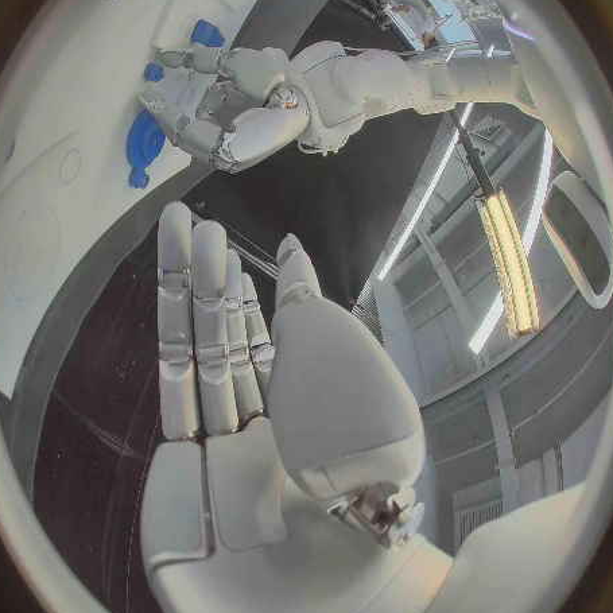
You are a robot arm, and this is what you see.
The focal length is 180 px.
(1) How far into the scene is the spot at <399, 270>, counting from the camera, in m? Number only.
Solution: 3.1
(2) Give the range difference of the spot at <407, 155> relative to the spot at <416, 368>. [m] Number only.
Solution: -1.3
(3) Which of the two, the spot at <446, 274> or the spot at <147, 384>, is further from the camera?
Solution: spot at <446, 274>
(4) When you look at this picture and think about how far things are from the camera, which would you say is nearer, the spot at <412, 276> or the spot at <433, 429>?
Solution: spot at <433, 429>
